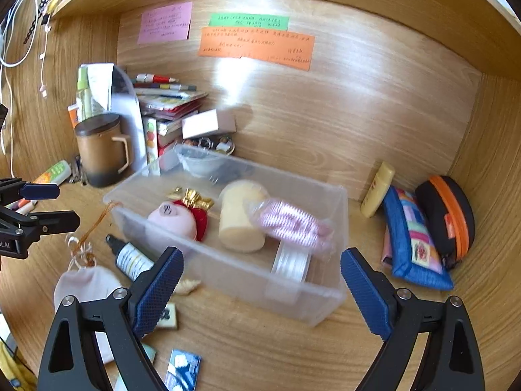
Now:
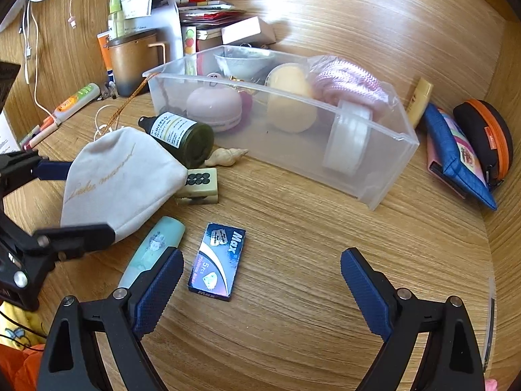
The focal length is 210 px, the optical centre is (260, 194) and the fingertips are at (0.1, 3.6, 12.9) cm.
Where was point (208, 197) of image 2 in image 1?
[170, 328]
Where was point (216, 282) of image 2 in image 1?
out of view
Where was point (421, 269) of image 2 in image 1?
[355, 370]
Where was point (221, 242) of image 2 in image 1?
[183, 365]
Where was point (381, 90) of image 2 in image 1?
[318, 238]
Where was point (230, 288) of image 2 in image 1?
out of view
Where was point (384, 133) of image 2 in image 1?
[312, 292]
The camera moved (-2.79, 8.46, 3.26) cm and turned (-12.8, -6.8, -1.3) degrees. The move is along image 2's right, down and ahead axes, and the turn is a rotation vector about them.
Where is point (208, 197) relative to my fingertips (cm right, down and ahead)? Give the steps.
In image 1: (170, 328)
Lens distortion: too large to triangulate
Estimated depth ≈ 15.6 cm
Right of the camera = (x − centre x) × depth ÷ focal length = (208 − 260) × 15.6 ÷ 210 = -3.9 cm
Down from the camera = (y − centre y) × depth ÷ focal length = (197 − 194) × 15.6 ÷ 210 = 0.2 cm
Offset = (right, down, depth) − fingertips = (-3.9, 0.2, 15.6) − (0.1, 3.6, 12.9) = (-4.0, -3.4, 2.7) cm
Between the fingers? no
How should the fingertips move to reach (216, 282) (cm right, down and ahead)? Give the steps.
In image 1: out of view, so can't triangulate
Estimated depth ≈ 11.8 cm
Right of the camera ≈ -2.7 cm
Down from the camera ≈ 5.4 cm
Offset = (right, down, depth) − fingertips = (-2.7, 5.4, 11.8) − (0.1, 3.6, 12.9) = (-2.8, 1.8, -1.1) cm
Between the fingers? maybe
